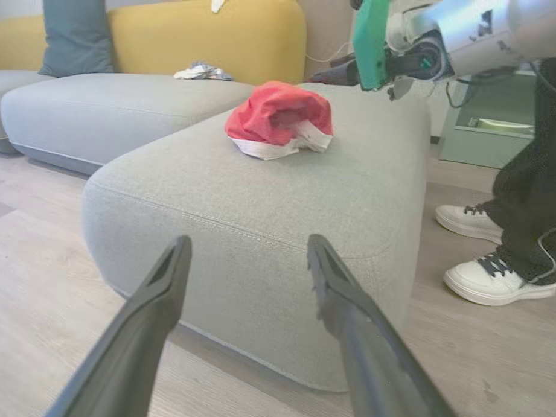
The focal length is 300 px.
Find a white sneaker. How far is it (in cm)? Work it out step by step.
Position in the image: (483, 281)
Edges: (489, 305), (508, 267)
Apparent span = sqrt((508 - 489)^2 + (305 - 267)^2) = 42 px
Actual span: about 10.4 cm
Distance = focal length * actual span / apparent span = 300 * 10.4 / 42 = 74.3 cm
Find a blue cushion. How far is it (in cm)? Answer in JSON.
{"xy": [78, 53], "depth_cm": 152.7}
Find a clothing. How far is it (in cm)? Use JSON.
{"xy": [550, 184], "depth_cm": 60.1}
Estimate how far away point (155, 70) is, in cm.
154.5
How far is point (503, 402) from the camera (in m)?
0.511
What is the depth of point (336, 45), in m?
1.447
